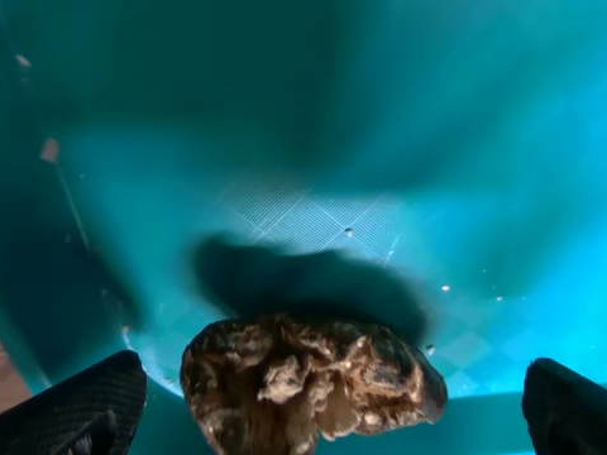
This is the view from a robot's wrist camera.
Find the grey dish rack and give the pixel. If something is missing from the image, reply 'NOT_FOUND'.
NOT_FOUND
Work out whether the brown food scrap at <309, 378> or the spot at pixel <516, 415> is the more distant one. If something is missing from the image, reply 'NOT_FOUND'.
the spot at pixel <516, 415>
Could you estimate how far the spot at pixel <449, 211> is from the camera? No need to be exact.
0.09 meters
